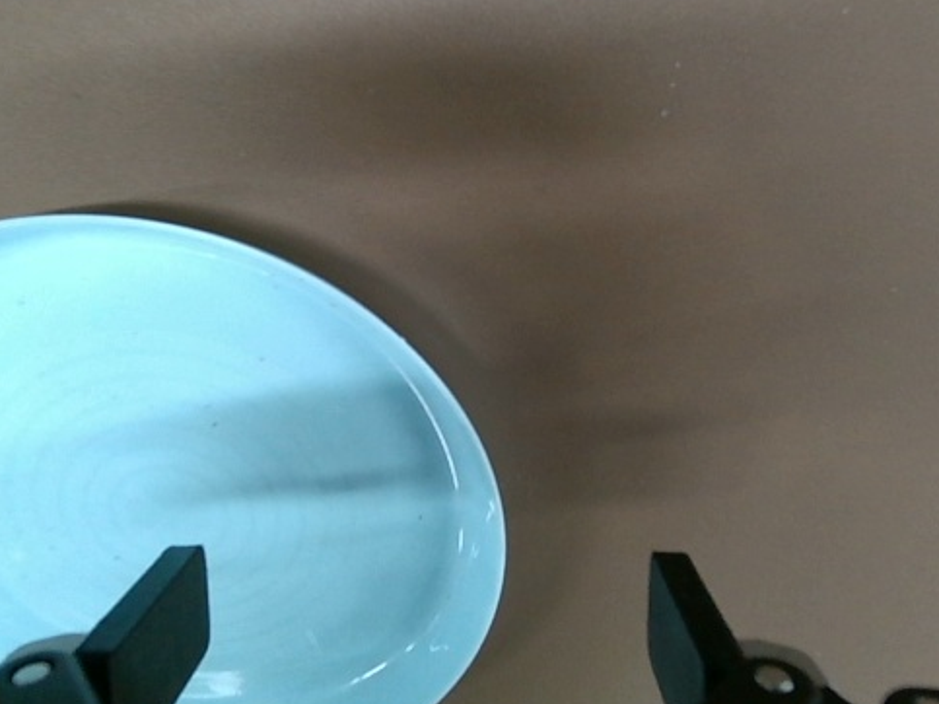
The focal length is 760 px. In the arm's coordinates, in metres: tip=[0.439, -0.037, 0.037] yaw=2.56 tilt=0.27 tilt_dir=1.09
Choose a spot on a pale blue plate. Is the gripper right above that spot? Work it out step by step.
Pale blue plate: pixel (94, 391)
Where the gripper would land: (439, 452)
Gap right in the picture ≈ -0.090 m
Gap up in the picture ≈ 0.021 m
Picture right, in the arm's axes = (cos(yaw), sin(yaw)) = (cos(2.56), sin(2.56)) = (-0.836, 0.549)
Picture up, in the arm's axes = (-sin(yaw), cos(yaw)) = (-0.549, -0.836)
Move = gap right × picture right + gap up × picture up = -0.090 × (-0.836, 0.549) + 0.021 × (-0.549, -0.836) = (0.064, -0.067) m
Goal = tip + move = (0.439, -0.037) + (0.064, -0.067) = (0.503, -0.104) m
Distance to move = √(0.064² + (-0.067)²) = 0.093 m
Lined up (within 0.02 m)? 0.093 ≥ 0.02, so no
